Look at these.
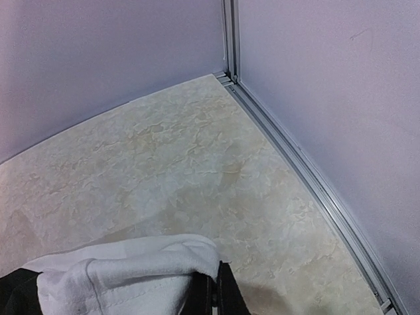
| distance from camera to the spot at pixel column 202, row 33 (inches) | 19.4 |
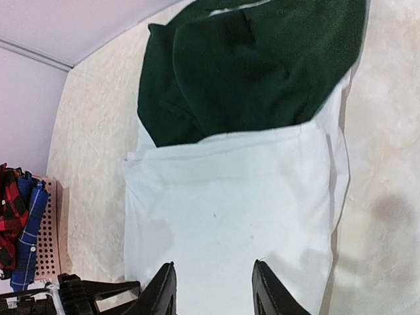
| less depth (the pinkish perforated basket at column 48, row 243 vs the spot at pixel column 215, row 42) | spot at pixel column 215, row 42 |
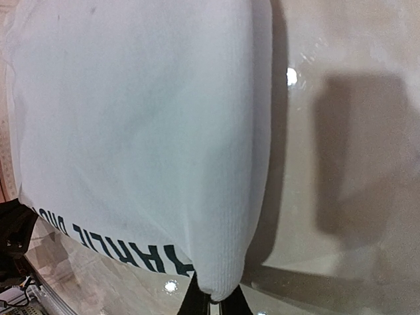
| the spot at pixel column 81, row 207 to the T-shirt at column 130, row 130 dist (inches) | 2.9 |
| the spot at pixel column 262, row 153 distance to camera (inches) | 2.8 |
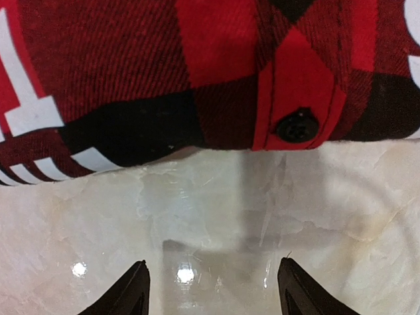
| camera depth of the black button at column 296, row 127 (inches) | 2.3 |
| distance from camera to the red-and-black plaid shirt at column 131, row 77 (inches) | 1.7 |
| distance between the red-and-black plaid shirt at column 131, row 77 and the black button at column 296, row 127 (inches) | 1.7 |
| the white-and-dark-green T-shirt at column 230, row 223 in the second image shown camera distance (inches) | 8.3 |
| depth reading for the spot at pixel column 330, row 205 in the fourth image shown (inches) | 4.4 |
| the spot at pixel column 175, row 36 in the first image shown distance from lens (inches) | 18.7 |
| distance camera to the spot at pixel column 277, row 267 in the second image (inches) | 7.0 |
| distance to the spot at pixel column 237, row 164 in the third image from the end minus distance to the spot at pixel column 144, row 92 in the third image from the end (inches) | -3.5 |
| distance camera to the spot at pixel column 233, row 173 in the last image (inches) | 4.4 |
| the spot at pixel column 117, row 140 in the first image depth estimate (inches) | 18.1 |
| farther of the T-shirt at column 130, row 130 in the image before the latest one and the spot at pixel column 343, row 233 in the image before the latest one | T-shirt at column 130, row 130 in the image before the latest one |
